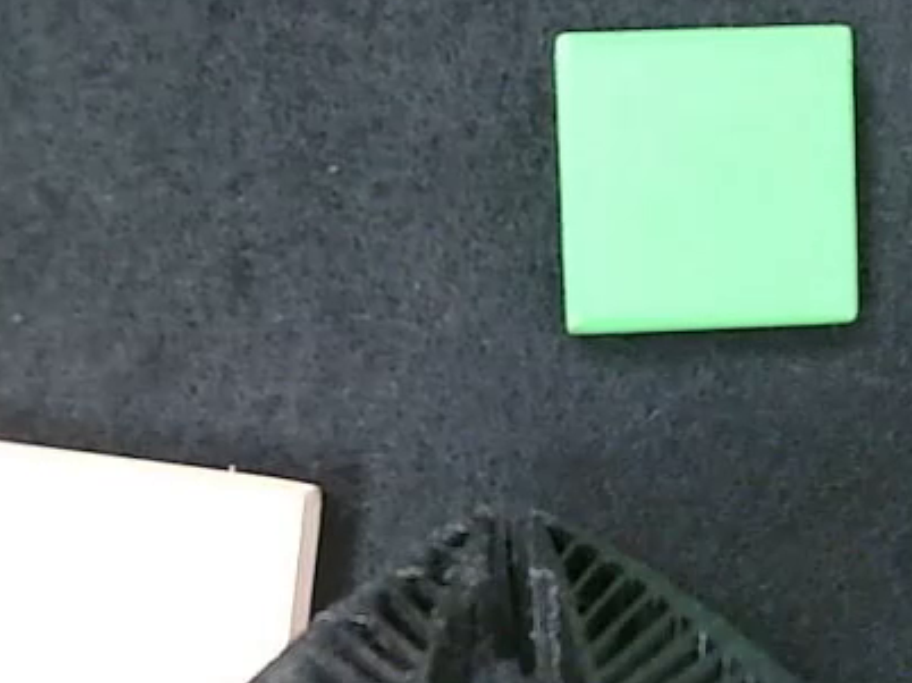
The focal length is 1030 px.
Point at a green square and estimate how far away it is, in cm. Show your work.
Location: (706, 178)
Edge pixels: (702, 27), (711, 329)
Apparent size = √((711 - 702)² + (329 - 27)²) = 302 px
Real size ≈ 3.6 cm
Depth = focal length × real size / apparent size = 1030 × 3.6 / 302 = 12.3 cm
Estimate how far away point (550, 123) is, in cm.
13.4
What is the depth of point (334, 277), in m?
0.134
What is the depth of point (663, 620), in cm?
10.7
